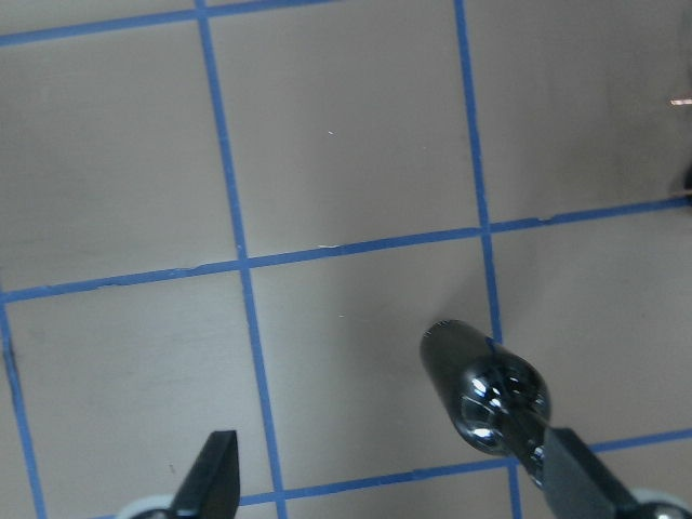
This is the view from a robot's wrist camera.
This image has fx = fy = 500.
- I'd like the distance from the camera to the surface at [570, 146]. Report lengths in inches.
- Roughly 19.4 in from the viewpoint.
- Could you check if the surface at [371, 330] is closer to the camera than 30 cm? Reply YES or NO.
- NO.
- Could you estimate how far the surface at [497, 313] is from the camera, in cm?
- Roughly 50.3 cm from the viewpoint.
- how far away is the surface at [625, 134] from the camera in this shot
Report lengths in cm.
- The depth is 49.4 cm.
